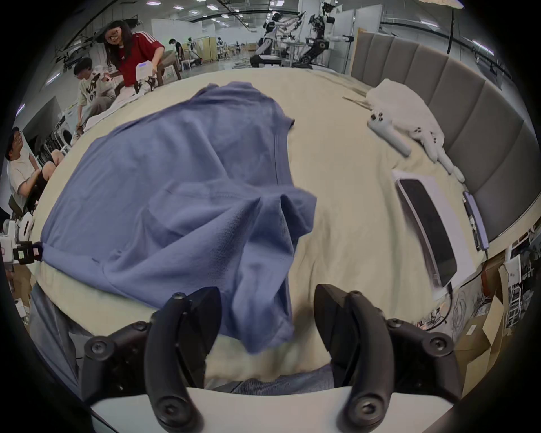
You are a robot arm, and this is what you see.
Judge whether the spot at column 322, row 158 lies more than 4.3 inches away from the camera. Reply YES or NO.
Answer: YES
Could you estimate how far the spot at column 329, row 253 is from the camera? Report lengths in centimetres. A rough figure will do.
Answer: About 14 centimetres
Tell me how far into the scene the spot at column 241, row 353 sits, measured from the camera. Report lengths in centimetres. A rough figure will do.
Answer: About 9 centimetres
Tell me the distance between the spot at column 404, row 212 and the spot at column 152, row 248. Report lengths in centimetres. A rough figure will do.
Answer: About 30 centimetres
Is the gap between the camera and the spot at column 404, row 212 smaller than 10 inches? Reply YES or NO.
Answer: YES
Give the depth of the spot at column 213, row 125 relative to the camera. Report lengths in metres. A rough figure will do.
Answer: About 0.26 metres
